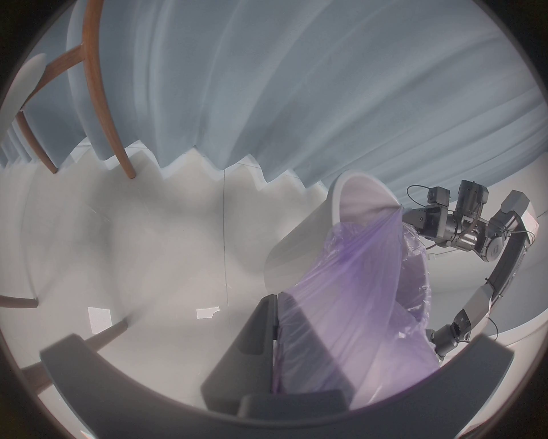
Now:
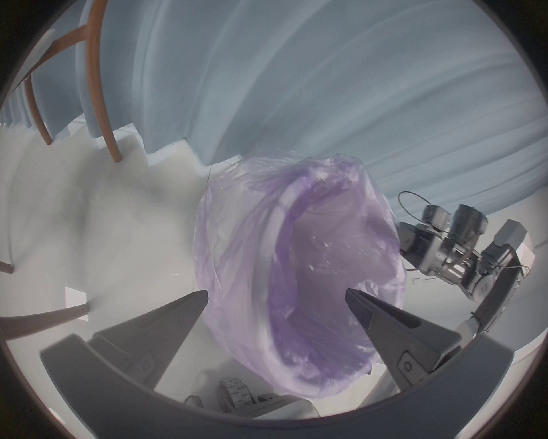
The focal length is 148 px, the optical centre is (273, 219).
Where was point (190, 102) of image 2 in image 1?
[197, 111]
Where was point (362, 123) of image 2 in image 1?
[365, 110]
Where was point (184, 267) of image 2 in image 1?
[216, 269]
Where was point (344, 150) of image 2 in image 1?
[351, 138]
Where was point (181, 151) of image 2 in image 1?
[193, 160]
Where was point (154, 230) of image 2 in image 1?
[181, 239]
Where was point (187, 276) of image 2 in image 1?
[220, 278]
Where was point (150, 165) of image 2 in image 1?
[165, 177]
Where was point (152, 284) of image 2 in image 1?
[187, 290]
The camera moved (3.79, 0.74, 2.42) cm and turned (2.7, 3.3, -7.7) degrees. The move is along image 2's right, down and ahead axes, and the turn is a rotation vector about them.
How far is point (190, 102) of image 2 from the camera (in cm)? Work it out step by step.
Match in image 1: (197, 111)
Lens distortion: too large to triangulate
Depth ~ 29.2 cm
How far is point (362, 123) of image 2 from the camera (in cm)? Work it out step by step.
Match in image 1: (365, 110)
Lens distortion: too large to triangulate
Depth ~ 34.3 cm
